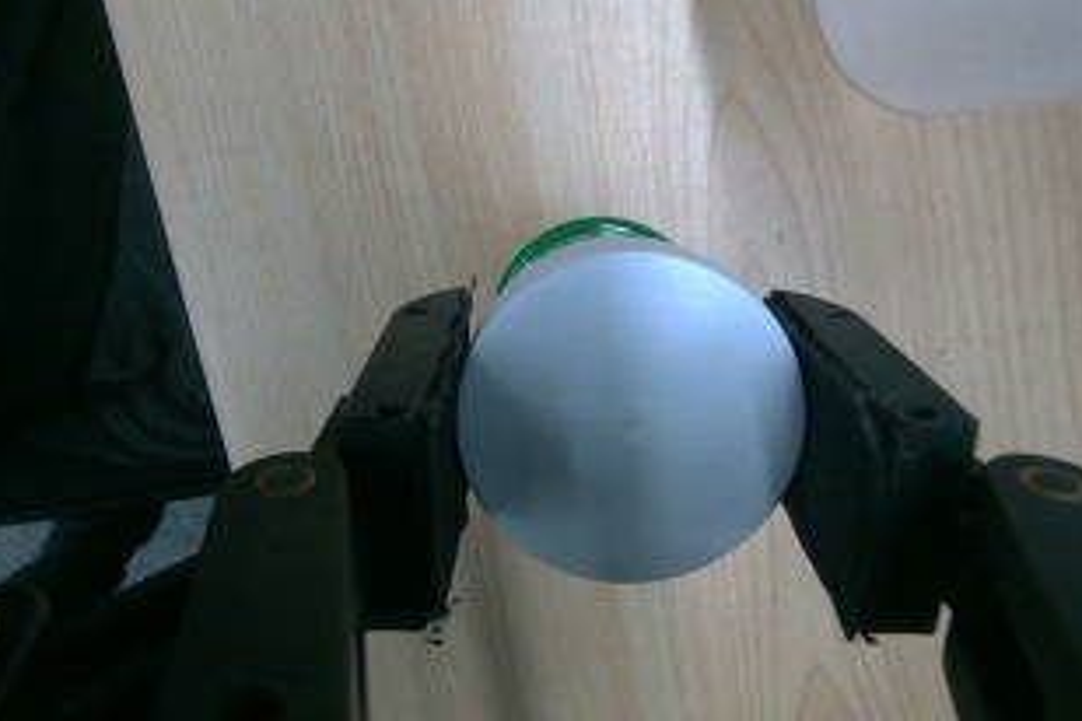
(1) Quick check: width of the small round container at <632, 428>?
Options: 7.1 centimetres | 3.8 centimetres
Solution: 3.8 centimetres
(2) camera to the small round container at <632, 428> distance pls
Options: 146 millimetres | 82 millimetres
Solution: 82 millimetres
